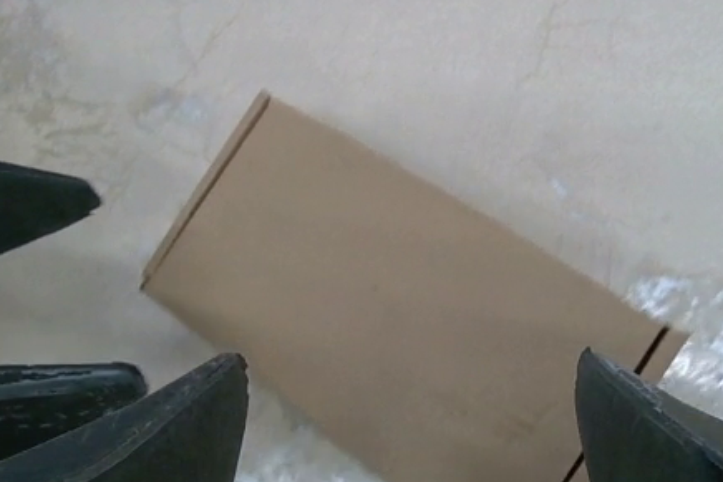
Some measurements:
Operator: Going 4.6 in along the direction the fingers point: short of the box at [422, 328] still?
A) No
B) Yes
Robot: A)
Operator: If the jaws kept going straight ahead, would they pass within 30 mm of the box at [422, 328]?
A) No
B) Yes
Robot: A)
